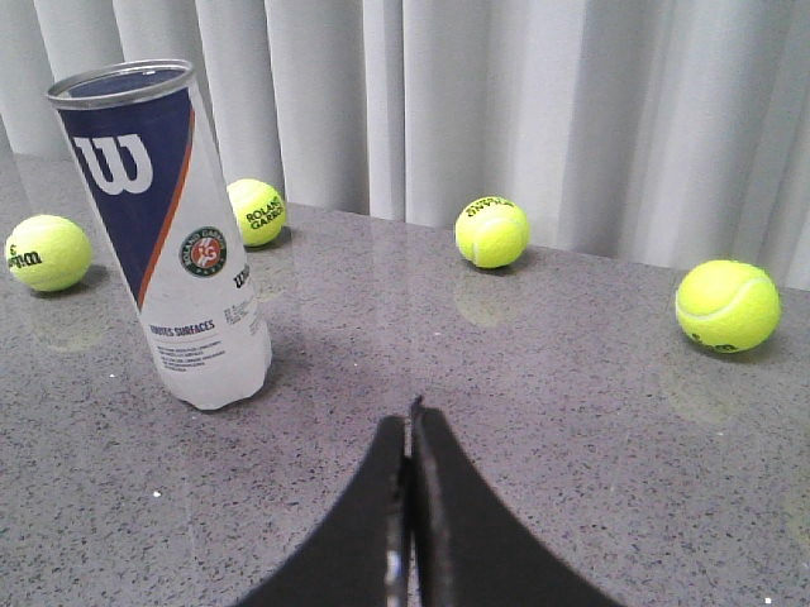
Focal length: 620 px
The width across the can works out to 6.7 centimeters.
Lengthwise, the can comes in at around 21.3 centimeters.
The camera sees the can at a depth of 30.2 centimeters.
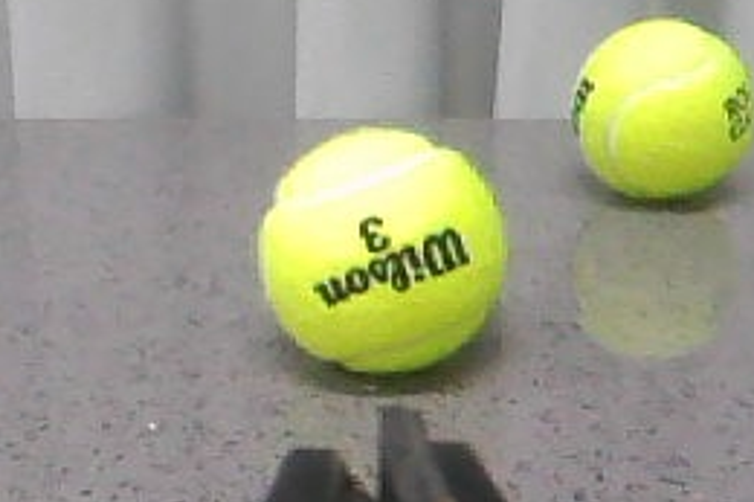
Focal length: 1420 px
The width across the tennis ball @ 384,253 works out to 6.6 centimeters.
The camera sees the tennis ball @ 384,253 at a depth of 36.7 centimeters.
